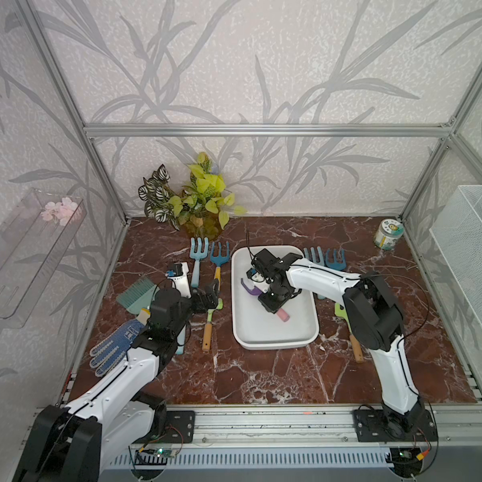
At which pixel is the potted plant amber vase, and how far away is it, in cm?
(199, 206), 102.5 cm
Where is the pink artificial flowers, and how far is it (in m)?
(62, 212), 0.781 m
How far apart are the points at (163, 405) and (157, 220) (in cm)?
56.6
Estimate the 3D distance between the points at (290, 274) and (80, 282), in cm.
72.6
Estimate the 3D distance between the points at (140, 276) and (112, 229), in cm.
30.2
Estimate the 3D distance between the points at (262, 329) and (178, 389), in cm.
28.7
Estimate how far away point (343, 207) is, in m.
1.253
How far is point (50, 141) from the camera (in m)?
0.838
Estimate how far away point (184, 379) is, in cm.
82.7
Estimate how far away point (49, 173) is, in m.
0.835
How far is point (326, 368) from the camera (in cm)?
84.8
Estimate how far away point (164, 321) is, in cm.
63.2
